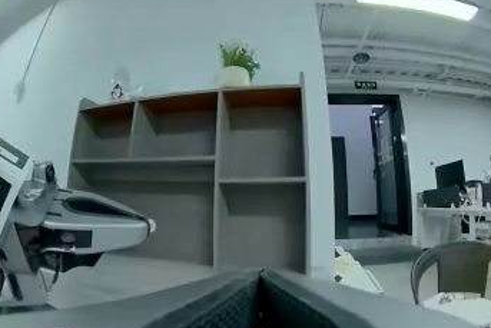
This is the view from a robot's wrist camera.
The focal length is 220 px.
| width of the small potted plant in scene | 12.0 cm. |
